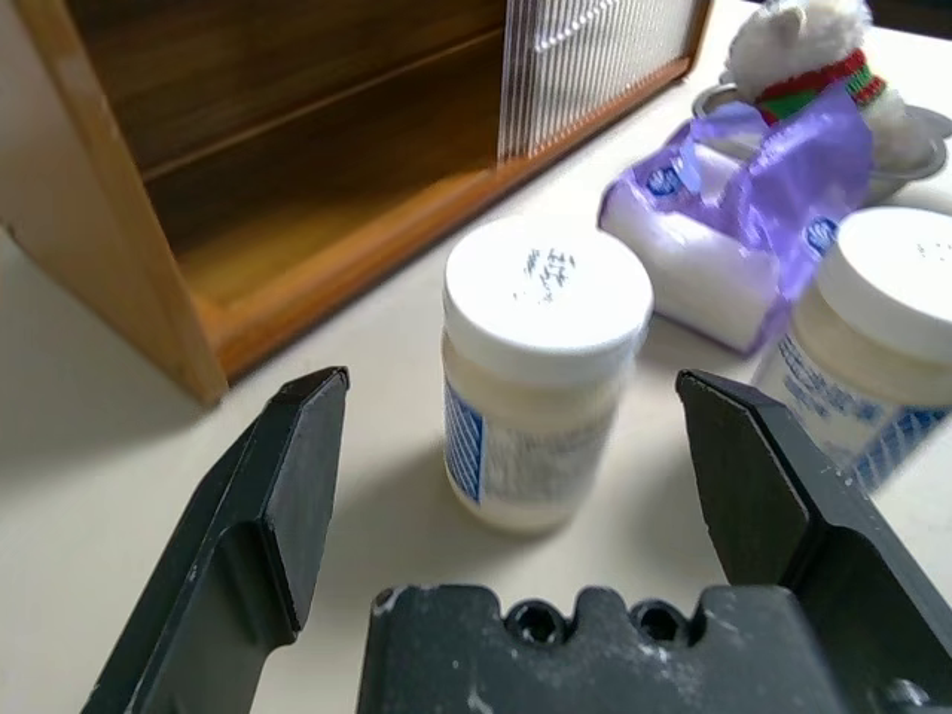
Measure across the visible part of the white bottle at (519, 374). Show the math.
Real size ≈ 5.1 cm
Opposite edges: (445, 374), (629, 374)
Apparent size = 629 - 445 = 184 px
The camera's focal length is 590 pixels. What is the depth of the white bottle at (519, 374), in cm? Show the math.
Distance = focal length × real size / apparent size = 590 × 5.1 / 184 = 16.4 cm
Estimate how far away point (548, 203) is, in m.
0.316
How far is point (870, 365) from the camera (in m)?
0.164
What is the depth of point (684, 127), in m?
0.295
